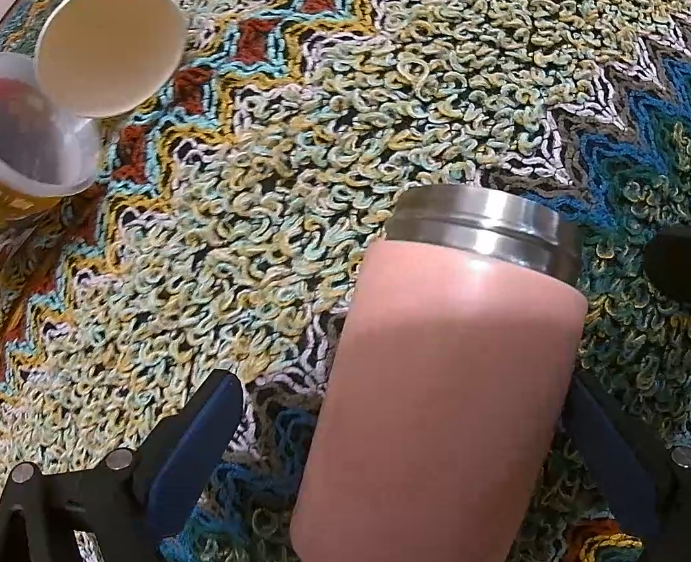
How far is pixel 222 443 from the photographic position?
0.333 feet

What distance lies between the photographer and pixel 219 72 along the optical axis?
0.16 m

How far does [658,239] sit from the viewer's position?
0.07 m

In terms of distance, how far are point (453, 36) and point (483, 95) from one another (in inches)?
1.28

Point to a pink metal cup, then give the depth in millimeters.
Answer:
(440, 411), 77 millimeters

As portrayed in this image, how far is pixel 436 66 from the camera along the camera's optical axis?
5.55 inches

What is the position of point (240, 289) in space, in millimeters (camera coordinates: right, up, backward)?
(-40, -4, -148)

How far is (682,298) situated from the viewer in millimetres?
65

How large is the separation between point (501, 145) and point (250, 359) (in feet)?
0.40

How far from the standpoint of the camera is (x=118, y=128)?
16.4 cm

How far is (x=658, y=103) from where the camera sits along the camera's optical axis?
124 millimetres

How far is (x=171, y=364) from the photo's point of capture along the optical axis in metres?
0.15

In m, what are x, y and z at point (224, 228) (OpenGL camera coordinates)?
(-0.048, 0.020, -0.150)

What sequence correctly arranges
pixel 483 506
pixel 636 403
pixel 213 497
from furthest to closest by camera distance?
pixel 213 497, pixel 636 403, pixel 483 506

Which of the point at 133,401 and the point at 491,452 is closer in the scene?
the point at 491,452

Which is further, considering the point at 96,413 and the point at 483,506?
the point at 96,413

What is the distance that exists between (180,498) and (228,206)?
0.11 metres

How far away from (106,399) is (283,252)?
11.4cm
